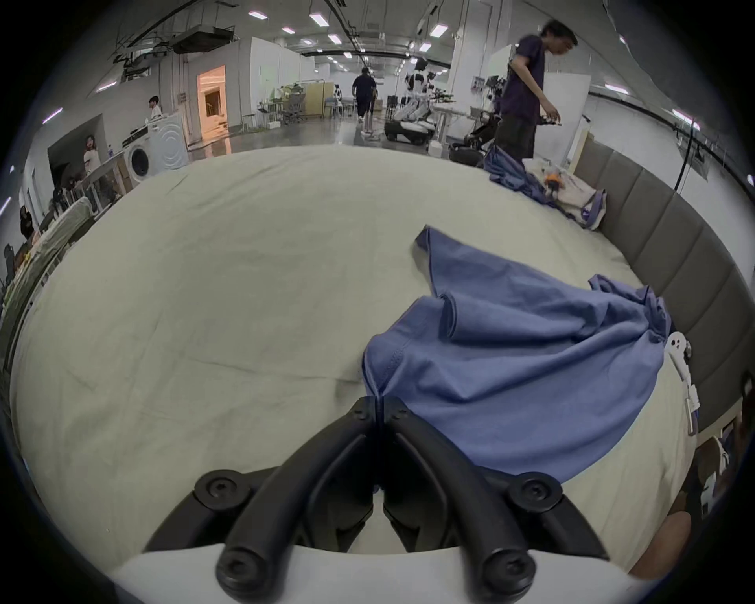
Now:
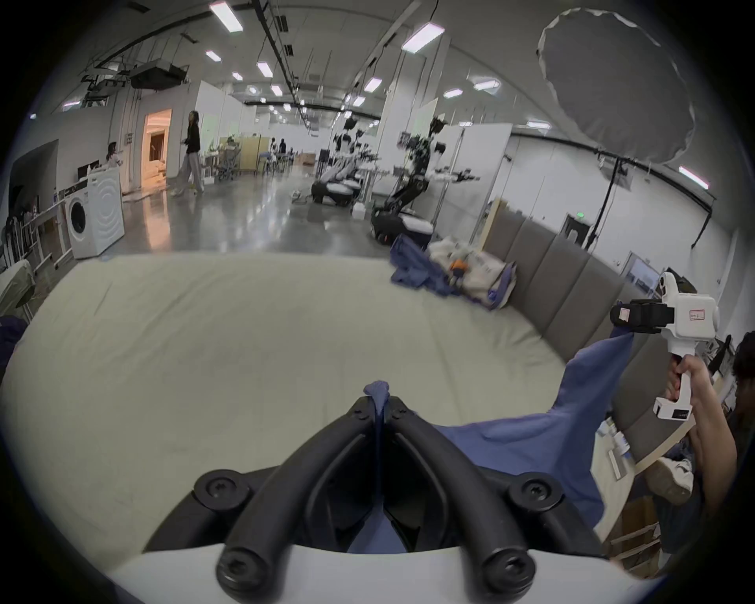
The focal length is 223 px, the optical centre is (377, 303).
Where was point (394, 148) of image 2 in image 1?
[468, 92]
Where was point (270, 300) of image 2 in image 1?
[372, 170]
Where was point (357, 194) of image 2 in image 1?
[432, 134]
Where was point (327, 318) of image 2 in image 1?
[435, 187]
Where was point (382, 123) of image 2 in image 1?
[452, 69]
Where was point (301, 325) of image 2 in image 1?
[409, 186]
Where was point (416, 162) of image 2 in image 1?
[495, 101]
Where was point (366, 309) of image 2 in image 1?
[471, 190]
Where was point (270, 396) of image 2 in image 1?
[383, 224]
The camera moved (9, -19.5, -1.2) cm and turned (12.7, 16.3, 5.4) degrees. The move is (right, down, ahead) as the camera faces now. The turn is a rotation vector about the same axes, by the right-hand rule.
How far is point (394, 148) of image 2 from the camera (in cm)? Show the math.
In image 1: (468, 92)
Lens distortion: too large to triangulate
Estimated depth ≈ 463.0 cm
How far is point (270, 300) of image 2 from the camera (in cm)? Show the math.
In image 1: (372, 170)
Lens distortion: too large to triangulate
Estimated depth ≈ 52.4 cm
